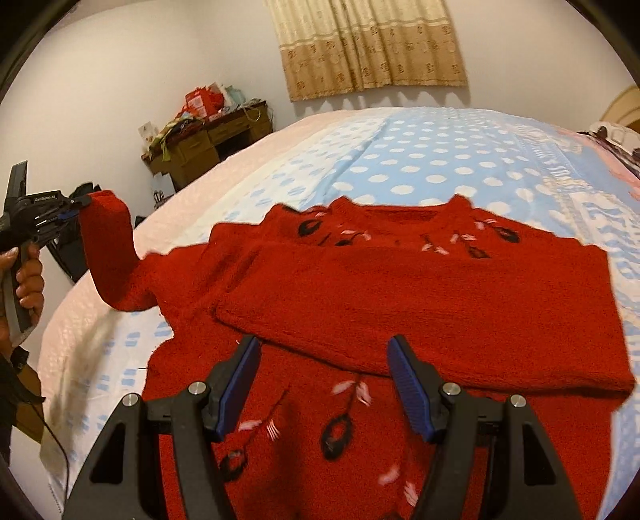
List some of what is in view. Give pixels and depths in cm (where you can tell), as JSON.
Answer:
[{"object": "small red knit sweater", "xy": [400, 288], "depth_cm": 18.0}, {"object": "blue dotted sheet", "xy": [440, 160], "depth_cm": 36.3}, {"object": "sleeve", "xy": [108, 256]}]

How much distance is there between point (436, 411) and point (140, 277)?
383 mm

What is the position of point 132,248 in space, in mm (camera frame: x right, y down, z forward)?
(-290, -40, 291)

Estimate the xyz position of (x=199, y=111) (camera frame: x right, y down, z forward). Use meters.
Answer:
(-1.145, -1.521, 1.692)

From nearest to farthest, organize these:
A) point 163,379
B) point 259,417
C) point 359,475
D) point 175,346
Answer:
point 359,475, point 259,417, point 163,379, point 175,346

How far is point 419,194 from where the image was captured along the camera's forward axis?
0.978 ft

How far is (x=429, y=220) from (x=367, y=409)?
0.20 meters

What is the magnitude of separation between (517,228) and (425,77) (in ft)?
6.25

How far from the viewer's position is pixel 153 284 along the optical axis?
26.0 centimetres

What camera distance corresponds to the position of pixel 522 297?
13.8cm

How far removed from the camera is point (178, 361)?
0.18 metres

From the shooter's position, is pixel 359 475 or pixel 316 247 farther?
pixel 316 247

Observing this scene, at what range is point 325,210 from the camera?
0.29 meters

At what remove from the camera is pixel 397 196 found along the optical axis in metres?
0.31

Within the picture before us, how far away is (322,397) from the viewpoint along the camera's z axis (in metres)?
0.14

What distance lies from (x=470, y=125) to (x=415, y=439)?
31.19 inches

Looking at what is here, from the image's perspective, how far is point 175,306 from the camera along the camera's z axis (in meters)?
0.23

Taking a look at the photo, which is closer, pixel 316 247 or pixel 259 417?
pixel 259 417
